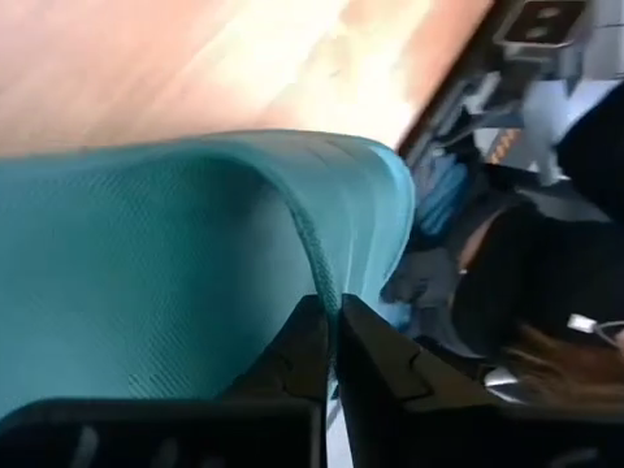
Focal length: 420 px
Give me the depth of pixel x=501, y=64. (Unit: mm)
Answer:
292 millimetres
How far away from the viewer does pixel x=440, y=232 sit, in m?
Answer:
0.758 metres
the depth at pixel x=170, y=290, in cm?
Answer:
13.8 centimetres
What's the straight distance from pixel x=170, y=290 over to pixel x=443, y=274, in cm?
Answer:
67.6 centimetres
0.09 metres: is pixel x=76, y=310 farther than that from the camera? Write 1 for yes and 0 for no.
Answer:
1
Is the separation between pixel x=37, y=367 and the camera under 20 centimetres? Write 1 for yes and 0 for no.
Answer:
1
